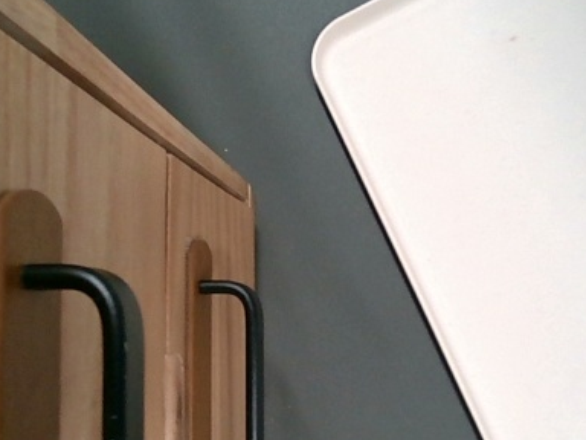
> So how far away from us is the surface at (498, 207) in this picture (meters)? Use a full sentence.
The surface at (498, 207) has a depth from the camera of 0.413 m.
> So how far away from us is the surface at (147, 280) in this picture (meters)? Use a full sentence.
The surface at (147, 280) has a depth from the camera of 0.255 m.
> So how far away from us is the surface at (189, 428) in this picture (meters)? Use a full sentence.
The surface at (189, 428) has a depth from the camera of 0.283 m.
> So how far away from us is the surface at (490, 268) in this picture (meters)? Use a full sentence.
The surface at (490, 268) has a depth from the camera of 0.407 m.
